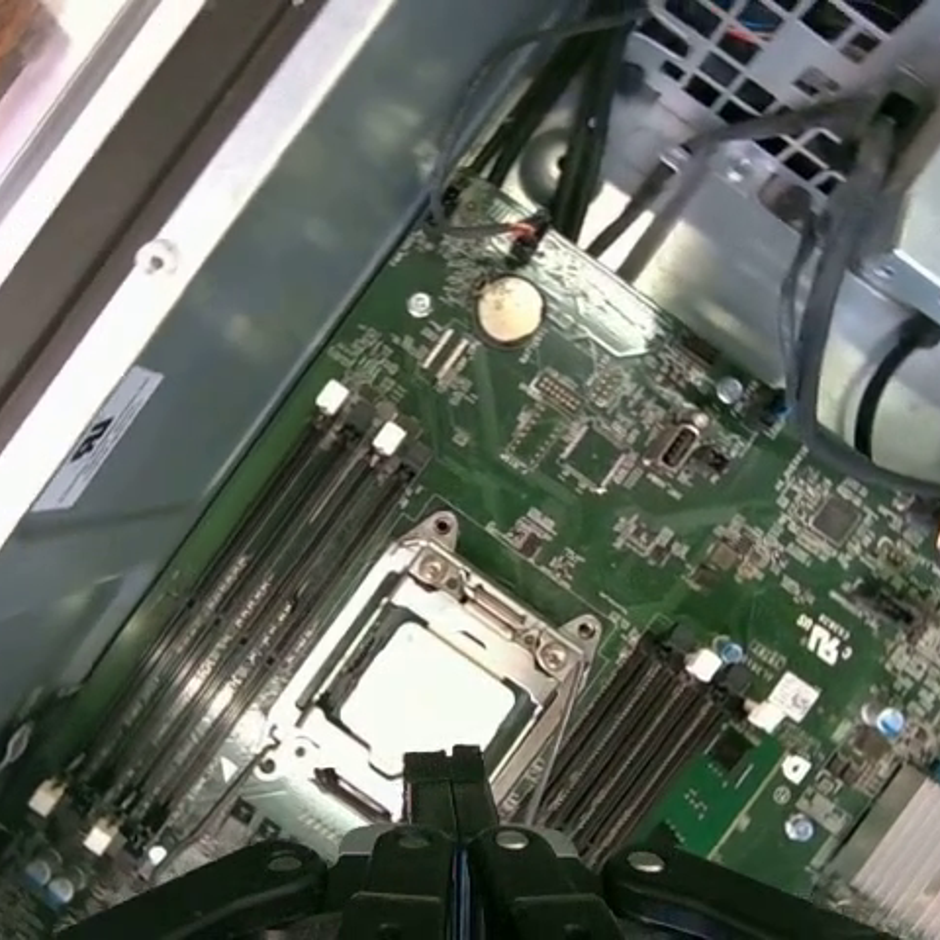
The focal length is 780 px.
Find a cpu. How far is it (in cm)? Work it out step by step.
Pixel: (425, 690)
Endpoints: (386, 770), (461, 655)
Size in pixels = √((461 - 386)² + (770 - 655)²) = 137 px
Real size ≈ 4.2 cm
Depth = focal length × real size / size in pixels = 780 × 4.2 / 137 = 23.9 cm
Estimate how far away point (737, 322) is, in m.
0.258
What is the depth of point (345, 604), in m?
0.242
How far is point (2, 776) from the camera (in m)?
0.237
